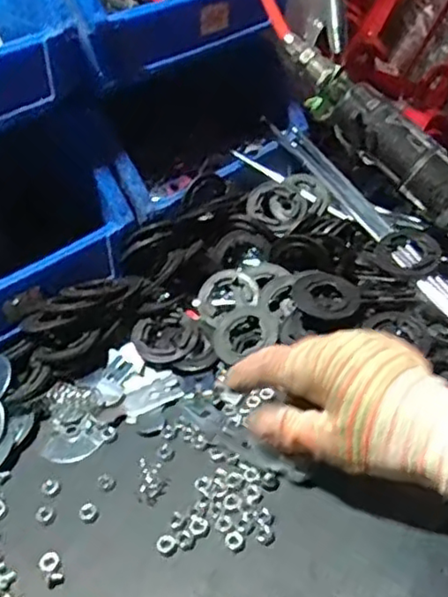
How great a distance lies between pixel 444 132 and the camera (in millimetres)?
599

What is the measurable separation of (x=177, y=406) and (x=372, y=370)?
155mm

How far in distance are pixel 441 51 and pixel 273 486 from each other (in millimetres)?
663

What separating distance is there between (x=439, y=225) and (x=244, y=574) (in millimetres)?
288

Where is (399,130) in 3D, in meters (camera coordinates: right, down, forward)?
(0.130, -0.125, 0.467)

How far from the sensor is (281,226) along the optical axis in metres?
0.506

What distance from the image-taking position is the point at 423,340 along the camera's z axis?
1.399ft

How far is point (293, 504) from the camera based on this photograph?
1.167 ft

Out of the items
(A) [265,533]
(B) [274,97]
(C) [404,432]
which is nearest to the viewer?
(C) [404,432]

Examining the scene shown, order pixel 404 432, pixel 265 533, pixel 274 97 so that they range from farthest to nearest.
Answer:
pixel 274 97 → pixel 265 533 → pixel 404 432

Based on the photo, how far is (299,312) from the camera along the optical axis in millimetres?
440

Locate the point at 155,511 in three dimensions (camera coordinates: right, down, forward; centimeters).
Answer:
(-4.0, 12.4, 36.6)

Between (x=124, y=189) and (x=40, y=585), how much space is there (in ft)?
0.955

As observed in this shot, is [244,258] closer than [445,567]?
No

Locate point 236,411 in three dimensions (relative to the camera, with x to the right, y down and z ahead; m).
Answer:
(0.009, 0.075, 0.418)

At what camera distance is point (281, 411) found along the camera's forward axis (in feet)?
1.167

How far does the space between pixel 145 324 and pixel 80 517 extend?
0.151 metres

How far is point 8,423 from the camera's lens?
1.369 ft

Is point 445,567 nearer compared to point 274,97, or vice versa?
point 445,567

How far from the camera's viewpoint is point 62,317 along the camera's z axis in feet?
1.488

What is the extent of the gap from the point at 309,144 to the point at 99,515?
0.374 m

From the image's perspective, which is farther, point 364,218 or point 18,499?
point 364,218

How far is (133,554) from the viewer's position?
1.132 ft
